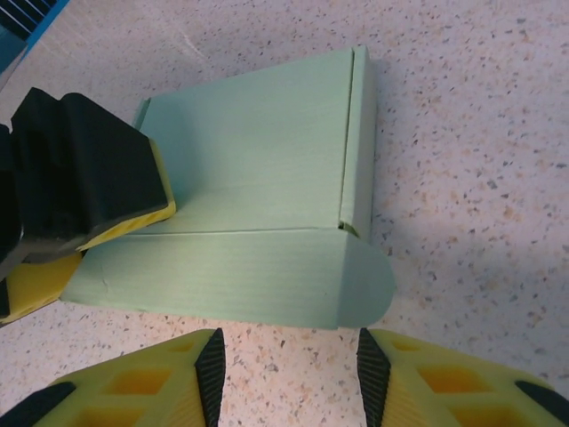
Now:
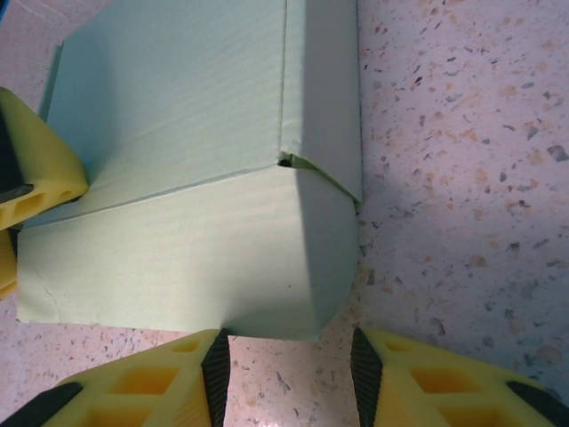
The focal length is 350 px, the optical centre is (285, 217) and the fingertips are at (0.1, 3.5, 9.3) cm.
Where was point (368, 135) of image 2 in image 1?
[385, 171]
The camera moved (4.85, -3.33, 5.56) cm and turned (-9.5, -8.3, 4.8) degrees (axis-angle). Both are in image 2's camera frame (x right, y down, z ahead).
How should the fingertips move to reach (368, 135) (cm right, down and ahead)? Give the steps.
Same point in image 1: (385, 171)
Lens distortion: small
Corrected for the turn = (385, 171) rotated by (9.5, 8.3, -4.8) degrees = (441, 94)
Parallax in x = 441 - 368 = 73 px
Pixels from centre = 441 - 285 = 156 px
Depth = (focal length * move right - pixels from centre * move ahead) / parallax = (350 * 4.85 - 156 * 5.56) / 73 = (1697.5 - 867.36) / 73 = 830.14 / 73 = 11.4 cm
Right of the camera = (x - centre x) * depth / focal length = (368 - 285) * 11.4 / 350 = 2.7 cm
Down from the camera = (y - centre y) * depth / focal length = (135 - 217) * 11.4 / 350 = -2.7 cm
From the fingertips = (right, down, depth) - fingertips = (2.7, -2.7, 11.4) - (0.1, 3.5, 9.3) = (2.6, -6.2, 2.1) cm
Between the fingers? no
